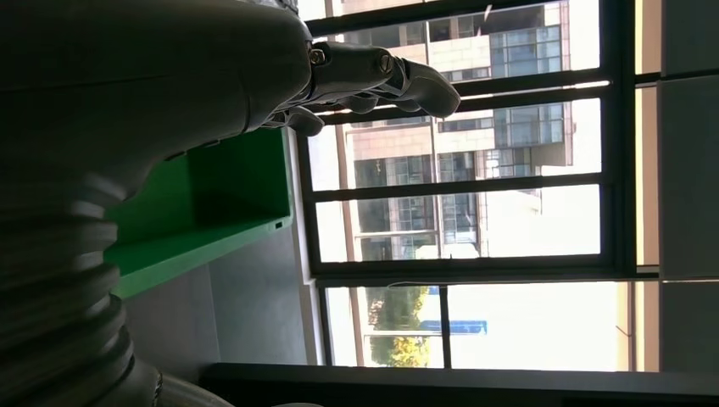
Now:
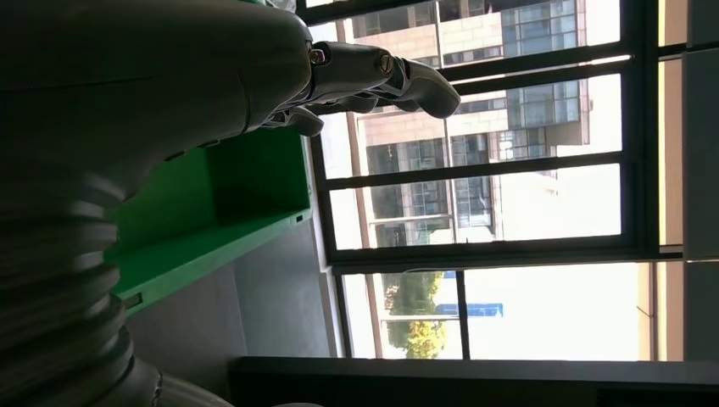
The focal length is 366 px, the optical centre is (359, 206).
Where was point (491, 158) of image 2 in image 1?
[477, 176]
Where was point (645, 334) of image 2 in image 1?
[624, 353]
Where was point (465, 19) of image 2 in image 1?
[454, 41]
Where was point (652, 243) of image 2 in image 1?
[630, 263]
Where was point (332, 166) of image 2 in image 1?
[320, 178]
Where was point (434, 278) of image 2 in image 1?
[419, 294]
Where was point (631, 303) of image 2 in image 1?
[610, 322]
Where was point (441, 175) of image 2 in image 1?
[428, 191]
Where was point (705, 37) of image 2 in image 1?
[678, 68]
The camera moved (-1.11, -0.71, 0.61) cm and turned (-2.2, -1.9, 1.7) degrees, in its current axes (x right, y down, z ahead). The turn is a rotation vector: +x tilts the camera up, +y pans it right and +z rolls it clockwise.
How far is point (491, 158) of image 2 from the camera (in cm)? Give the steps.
In image 1: (477, 176)
Lens distortion: small
Without the rotation = (477, 176) rotated by (2.2, 1.9, -1.7) degrees = (490, 158)
Shift in x = 490 - 491 = -1 px, too small to triangulate
Depth by eye ≈ 238.4 cm
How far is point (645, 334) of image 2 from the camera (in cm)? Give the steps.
In image 1: (624, 353)
Lens distortion: small
Without the rotation = (624, 353) rotated by (2.2, 1.9, -1.7) degrees = (643, 332)
Shift in x = 643 - 645 = -2 px, too small to triangulate
Depth by eye ≈ 225.9 cm
